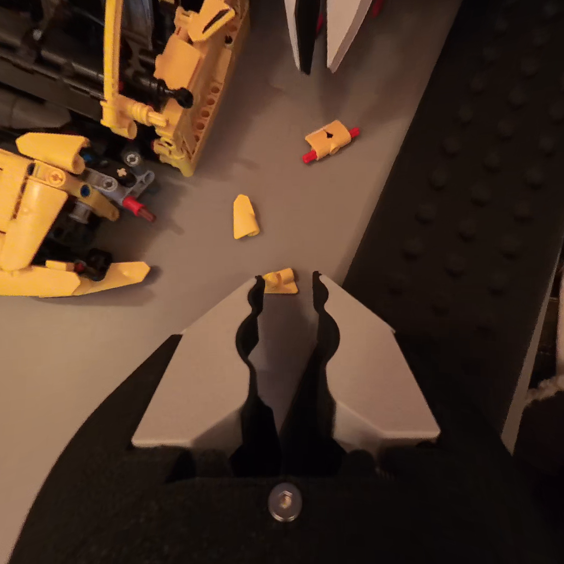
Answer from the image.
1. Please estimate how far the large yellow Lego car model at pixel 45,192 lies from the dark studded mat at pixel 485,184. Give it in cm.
20.9 cm
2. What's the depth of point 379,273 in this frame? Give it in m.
0.148 m
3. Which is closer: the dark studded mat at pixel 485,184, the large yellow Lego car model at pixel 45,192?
The large yellow Lego car model
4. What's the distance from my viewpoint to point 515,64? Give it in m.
0.171 m
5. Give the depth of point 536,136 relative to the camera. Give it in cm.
16.0 cm
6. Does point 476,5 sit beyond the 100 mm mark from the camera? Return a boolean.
True
